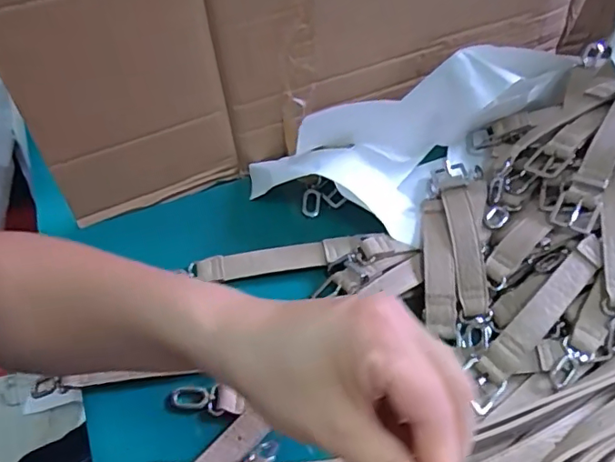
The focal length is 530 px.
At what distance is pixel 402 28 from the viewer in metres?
0.537

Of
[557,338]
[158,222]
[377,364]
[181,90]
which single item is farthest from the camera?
[158,222]

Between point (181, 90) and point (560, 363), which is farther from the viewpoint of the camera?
point (181, 90)

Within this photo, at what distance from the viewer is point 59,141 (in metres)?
0.464

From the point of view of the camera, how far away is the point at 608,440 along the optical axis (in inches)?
14.30

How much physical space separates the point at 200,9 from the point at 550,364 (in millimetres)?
402

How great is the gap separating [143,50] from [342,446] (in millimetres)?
357

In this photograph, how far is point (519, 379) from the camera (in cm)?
42.1

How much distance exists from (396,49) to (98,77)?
0.964ft

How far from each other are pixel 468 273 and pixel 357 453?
0.890ft

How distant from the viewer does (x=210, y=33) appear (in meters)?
0.458

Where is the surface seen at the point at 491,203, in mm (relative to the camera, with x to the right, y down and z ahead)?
(175, -26, 503)

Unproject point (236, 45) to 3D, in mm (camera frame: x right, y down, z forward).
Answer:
(-63, -166, 474)

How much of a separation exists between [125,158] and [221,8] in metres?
0.163

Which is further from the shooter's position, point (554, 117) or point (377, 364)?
point (554, 117)

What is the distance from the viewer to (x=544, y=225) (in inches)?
18.00

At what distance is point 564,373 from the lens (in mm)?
417

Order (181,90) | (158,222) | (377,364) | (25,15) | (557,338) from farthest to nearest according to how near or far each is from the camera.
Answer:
(158,222) > (181,90) > (557,338) > (25,15) > (377,364)

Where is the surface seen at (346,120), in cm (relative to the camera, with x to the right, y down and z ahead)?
(3.7, -10.5, 50.6)

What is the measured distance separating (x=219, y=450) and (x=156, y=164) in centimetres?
27.0

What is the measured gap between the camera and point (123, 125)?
0.473m

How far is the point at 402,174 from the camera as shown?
1.772 ft

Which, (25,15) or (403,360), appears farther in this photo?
(25,15)
